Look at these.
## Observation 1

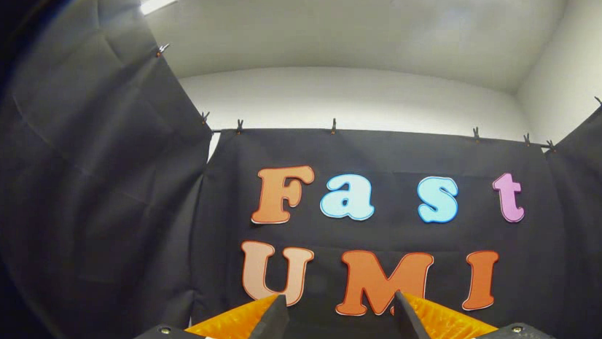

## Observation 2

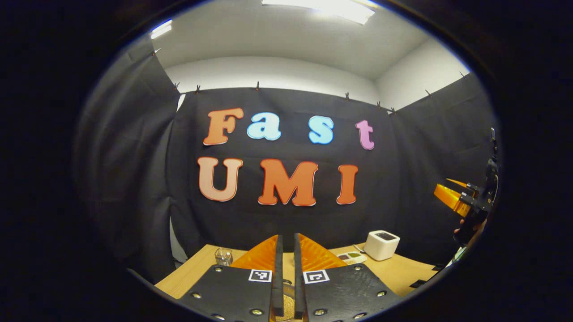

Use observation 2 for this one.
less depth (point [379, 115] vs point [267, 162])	Point [267, 162].
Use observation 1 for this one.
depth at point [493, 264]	0.51m.
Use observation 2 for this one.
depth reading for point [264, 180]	0.69m.
